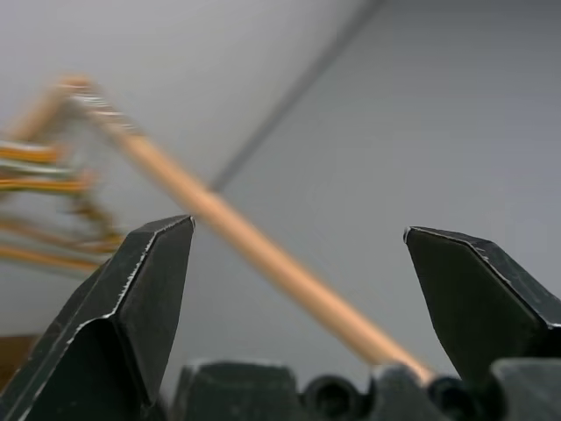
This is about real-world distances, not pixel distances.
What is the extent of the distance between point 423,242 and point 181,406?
3.02 inches

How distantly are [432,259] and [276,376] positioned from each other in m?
0.059

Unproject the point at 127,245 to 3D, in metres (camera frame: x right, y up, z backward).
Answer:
(-0.032, -0.008, -0.074)

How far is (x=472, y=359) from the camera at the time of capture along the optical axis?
0.249ft

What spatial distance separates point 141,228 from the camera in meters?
0.083

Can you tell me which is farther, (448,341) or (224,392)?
(448,341)

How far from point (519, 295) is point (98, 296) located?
0.251 ft

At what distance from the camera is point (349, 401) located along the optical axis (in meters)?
0.060

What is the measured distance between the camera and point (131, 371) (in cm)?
6.4

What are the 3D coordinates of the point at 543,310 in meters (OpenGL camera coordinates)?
(0.047, -0.018, -0.061)

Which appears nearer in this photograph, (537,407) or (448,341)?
(537,407)

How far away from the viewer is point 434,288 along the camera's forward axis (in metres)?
0.092

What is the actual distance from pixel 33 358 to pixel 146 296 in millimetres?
20

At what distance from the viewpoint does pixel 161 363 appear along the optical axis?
0.250ft

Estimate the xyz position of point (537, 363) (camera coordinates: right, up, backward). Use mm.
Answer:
(39, -23, -52)

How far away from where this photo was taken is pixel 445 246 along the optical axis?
86 mm

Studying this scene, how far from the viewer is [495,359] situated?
69 millimetres

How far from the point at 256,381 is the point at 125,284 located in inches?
1.18

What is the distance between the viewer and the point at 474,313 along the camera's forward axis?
7.4cm
